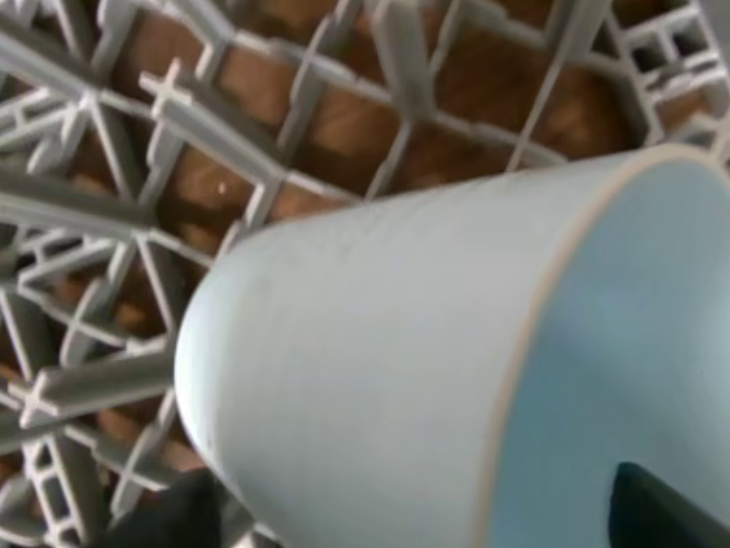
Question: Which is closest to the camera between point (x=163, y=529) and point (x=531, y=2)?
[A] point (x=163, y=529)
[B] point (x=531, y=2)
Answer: A

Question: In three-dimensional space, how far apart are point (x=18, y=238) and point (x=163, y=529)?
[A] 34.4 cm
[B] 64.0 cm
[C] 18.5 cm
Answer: C

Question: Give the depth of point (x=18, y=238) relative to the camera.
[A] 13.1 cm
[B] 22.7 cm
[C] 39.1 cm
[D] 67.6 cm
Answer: B

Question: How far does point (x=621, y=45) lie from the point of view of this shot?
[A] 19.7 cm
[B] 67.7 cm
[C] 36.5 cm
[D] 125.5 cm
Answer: A

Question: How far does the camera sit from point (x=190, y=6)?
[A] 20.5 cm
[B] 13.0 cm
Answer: A

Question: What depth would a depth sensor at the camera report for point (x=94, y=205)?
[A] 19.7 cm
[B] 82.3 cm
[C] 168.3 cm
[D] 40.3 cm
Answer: A

